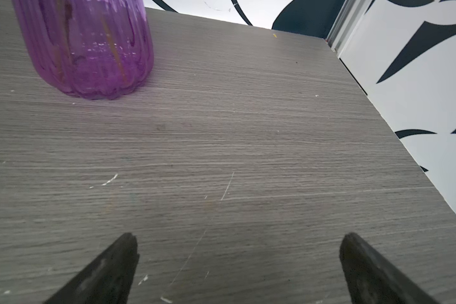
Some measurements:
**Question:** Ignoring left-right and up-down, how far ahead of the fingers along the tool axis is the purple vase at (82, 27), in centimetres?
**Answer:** approximately 11.8 cm

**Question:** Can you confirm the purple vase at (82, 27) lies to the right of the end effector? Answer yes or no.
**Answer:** no

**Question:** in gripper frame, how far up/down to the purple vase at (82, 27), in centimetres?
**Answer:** up 7.4 cm

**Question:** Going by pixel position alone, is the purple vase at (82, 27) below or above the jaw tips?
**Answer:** above

